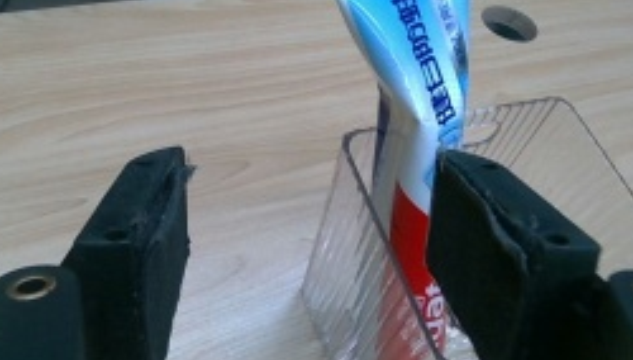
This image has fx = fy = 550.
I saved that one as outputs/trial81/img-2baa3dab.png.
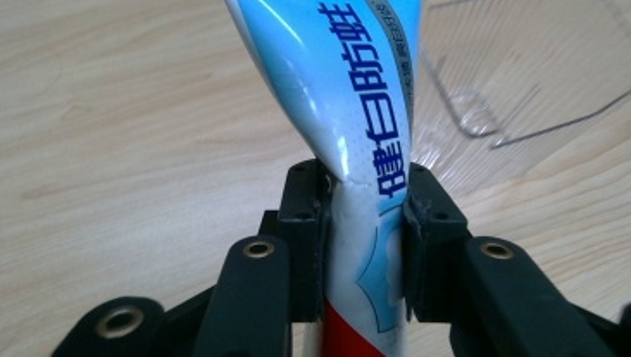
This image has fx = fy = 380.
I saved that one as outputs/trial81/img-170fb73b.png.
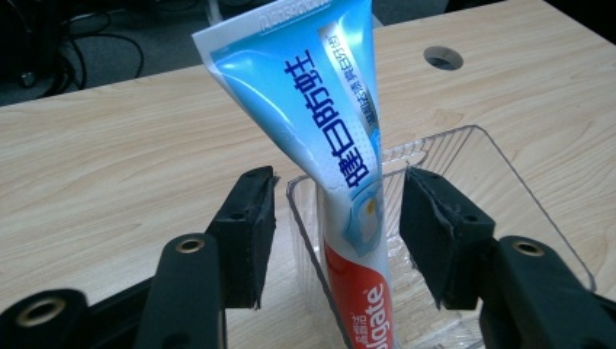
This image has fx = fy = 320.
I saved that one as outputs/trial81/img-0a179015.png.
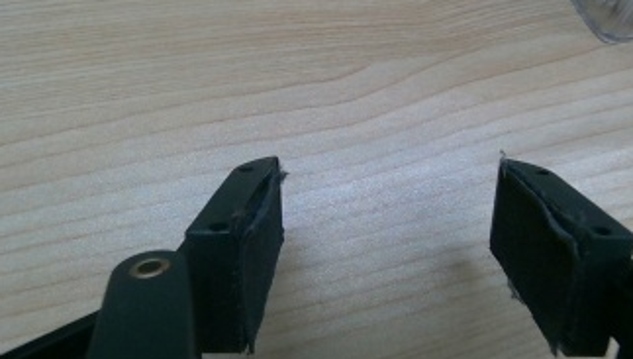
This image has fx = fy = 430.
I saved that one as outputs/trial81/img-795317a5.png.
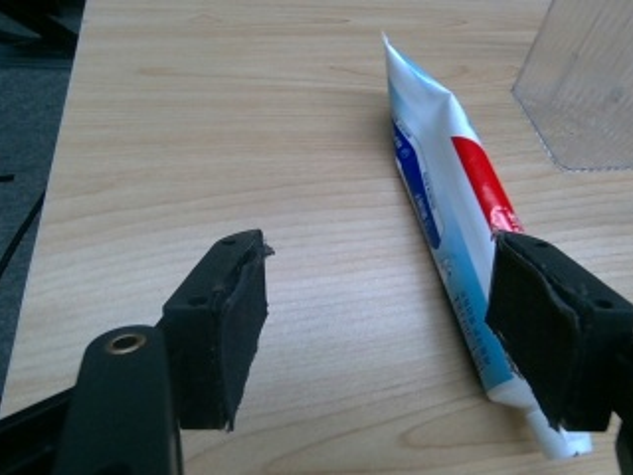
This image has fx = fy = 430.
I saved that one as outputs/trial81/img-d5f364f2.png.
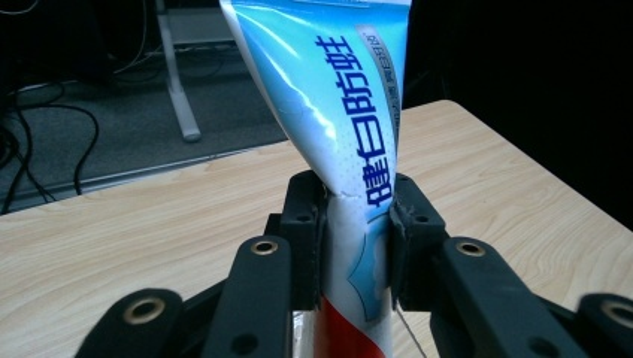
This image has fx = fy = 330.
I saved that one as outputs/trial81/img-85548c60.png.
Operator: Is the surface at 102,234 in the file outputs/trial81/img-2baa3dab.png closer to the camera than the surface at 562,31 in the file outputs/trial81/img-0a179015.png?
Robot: Yes
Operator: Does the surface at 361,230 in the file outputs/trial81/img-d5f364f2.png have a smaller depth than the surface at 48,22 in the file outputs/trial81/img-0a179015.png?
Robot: Yes
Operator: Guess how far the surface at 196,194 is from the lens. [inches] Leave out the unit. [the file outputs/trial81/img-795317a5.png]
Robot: 5
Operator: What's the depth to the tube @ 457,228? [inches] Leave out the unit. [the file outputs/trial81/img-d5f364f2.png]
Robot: 7
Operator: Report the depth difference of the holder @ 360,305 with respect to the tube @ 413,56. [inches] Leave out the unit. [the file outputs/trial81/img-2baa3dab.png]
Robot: 2
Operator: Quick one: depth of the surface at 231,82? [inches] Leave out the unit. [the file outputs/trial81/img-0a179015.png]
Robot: 3
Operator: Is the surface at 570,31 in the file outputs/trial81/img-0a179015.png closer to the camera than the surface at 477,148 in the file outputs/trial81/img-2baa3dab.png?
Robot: No
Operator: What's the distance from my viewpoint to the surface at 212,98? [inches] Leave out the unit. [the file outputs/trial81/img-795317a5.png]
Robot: 5
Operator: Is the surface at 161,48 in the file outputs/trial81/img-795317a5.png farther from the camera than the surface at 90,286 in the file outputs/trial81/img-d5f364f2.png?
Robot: No
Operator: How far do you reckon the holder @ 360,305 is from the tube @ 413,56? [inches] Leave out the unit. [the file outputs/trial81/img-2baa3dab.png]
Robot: 4
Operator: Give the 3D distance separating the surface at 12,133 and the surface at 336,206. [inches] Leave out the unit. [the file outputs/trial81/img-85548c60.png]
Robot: 66
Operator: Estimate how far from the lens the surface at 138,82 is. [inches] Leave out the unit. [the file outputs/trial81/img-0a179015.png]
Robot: 13
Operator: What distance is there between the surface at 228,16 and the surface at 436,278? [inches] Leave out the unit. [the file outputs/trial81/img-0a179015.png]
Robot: 68
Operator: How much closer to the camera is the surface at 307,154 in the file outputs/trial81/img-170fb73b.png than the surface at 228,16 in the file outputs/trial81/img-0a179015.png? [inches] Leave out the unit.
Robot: 50
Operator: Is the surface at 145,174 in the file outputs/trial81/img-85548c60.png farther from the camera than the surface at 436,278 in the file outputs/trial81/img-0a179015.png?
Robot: Yes
